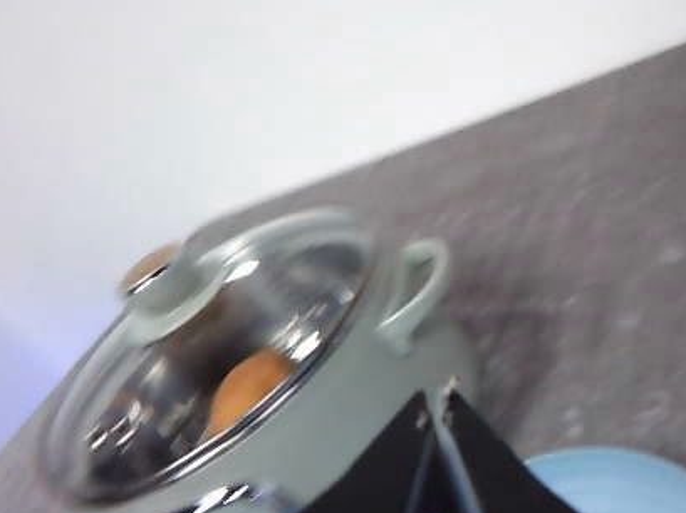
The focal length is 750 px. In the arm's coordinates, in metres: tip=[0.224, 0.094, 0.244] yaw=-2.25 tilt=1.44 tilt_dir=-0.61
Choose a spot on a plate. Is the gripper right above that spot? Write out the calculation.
Plate: pixel (641, 508)
Going straight down, the gripper lands: below the image
Error right in the image ≈ 0.003 m
Error up in the image ≈ 0.155 m
Image right, in the arm's axes = (cos(yaw), sin(yaw)) = (cos(-2.25), sin(-2.25)) = (-0.628, -0.778)
Image up, in the arm's axes = (-sin(yaw), cos(yaw)) = (0.778, -0.628)
Move = error right × image right + error up × image up = 0.003 × (-0.628, -0.778) + 0.155 × (0.778, -0.628) = (0.119, -0.100) m
New position = tip + move = (0.224, 0.094) + (0.119, -0.100) = (0.343, -0.006) m
Distance to move = √(0.119² + (-0.100)²) = 0.155 m
Lined up (within 0.02 m)? 0.155 ≥ 0.02, so no
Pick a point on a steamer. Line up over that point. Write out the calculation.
Steamer: pixel (331, 401)
Going straight down, the gripper lands: below the image
Error right in the image ≈ -0.114 m
Error up in the image ≈ 0.187 m
Image right, in the arm's axes = (cos(yaw), sin(yaw)) = (cos(-2.25), sin(-2.25)) = (-0.628, -0.778)
Image up, in the arm's axes = (-sin(yaw), cos(yaw)) = (0.778, -0.628)
Move = error right × image right + error up × image up = -0.114 × (-0.628, -0.778) + 0.187 × (0.778, -0.628) = (0.217, -0.029) m
New position = tip + move = (0.224, 0.094) + (0.217, -0.029) = (0.441, 0.065) m
Distance to move = √(0.217² + (-0.029)²) = 0.219 m
Lined up before the move (within 0.02 m)? 0.219 ≥ 0.02, so no
